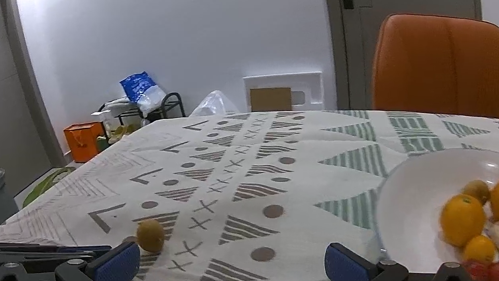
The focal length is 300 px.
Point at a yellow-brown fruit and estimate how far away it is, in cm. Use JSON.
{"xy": [150, 235], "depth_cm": 23.9}
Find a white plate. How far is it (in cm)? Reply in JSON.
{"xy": [417, 184], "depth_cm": 21.1}
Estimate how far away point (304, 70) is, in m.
1.574
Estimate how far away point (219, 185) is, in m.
0.309
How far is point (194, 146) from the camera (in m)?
0.431
